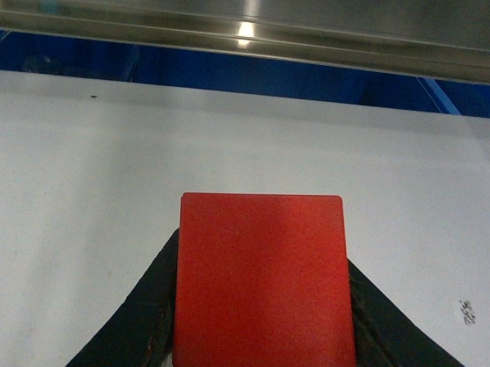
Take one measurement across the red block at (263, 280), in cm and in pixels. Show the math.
Physical span ~ 3.7 cm
Endpoints: (176, 280), (349, 280)
Span in the image = 349 - 176 = 173 px
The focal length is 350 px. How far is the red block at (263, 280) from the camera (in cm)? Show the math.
Depth = focal length * physical span / span in the image = 350 * 3.7 / 173 = 7.5 cm
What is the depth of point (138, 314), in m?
0.067
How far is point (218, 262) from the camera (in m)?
0.074
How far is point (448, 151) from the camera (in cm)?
40.6
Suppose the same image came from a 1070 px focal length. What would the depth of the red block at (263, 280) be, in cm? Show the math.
Depth = focal length * physical span / span in the image = 1070 * 3.7 / 173 = 22.9 cm
